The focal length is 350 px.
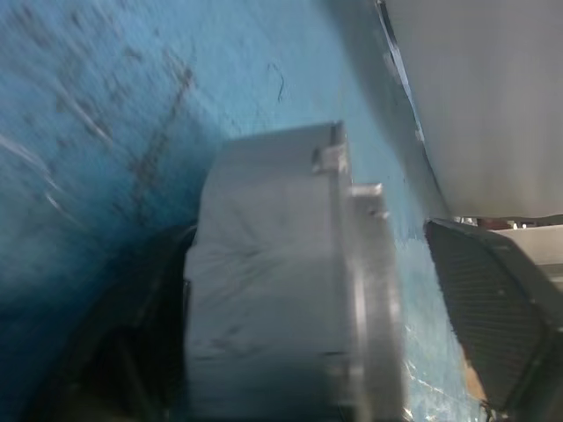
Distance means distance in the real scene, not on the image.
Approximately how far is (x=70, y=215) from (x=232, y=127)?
66 mm

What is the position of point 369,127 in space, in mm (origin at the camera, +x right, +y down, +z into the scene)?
(71, -68, 280)

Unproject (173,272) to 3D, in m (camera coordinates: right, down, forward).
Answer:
(-0.023, 0.013, 0.074)

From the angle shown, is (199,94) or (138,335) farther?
(199,94)

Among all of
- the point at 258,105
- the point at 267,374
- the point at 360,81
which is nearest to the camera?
the point at 267,374

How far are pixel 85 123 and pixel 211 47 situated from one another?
0.059 m

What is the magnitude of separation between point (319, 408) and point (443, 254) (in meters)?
0.058

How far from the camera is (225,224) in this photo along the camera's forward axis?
7.0 cm

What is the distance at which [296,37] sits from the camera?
0.187 metres

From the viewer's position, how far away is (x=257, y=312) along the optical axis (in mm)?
61

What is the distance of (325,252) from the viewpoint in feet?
0.205

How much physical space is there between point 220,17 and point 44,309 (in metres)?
0.113

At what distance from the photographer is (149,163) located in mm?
93

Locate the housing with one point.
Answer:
(281, 290)

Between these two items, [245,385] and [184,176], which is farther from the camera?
[184,176]

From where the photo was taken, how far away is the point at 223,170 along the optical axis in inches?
3.08

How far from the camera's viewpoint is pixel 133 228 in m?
0.088

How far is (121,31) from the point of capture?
91mm
